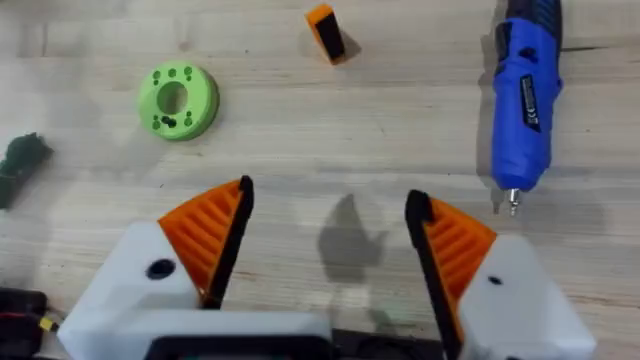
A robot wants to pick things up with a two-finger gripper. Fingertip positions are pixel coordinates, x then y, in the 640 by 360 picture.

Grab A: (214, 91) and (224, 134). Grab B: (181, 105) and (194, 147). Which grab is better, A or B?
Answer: B

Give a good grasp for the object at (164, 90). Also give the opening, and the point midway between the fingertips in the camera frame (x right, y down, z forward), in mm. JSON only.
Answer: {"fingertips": [[184, 97], [193, 61]], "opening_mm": 42, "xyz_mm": [-153, -108, 414]}

